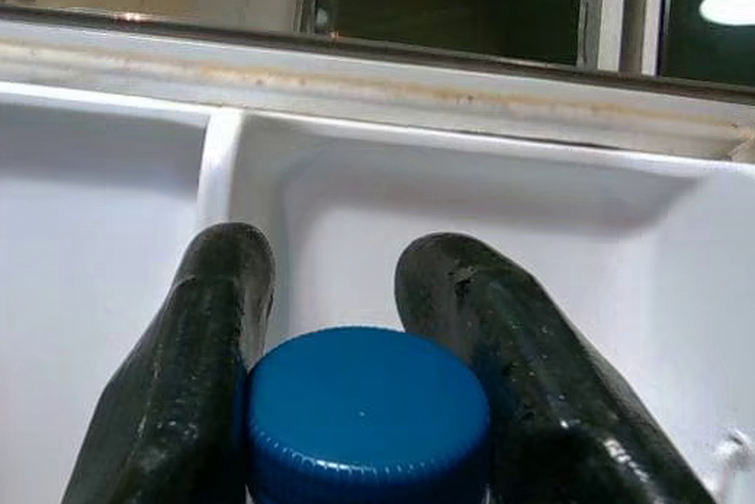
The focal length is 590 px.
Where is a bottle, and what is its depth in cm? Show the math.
Position in the image: (363, 440)
Opposite edges: (249, 445), (488, 445)
Size in pixels = 488 - 249 = 239 px
Actual size ~ 2.5 cm
Distance = focal length * actual size / size in pixels = 590 * 2.5 / 239 = 6.2 cm
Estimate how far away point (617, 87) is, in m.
0.219
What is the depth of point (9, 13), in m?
0.227
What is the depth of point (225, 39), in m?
0.228
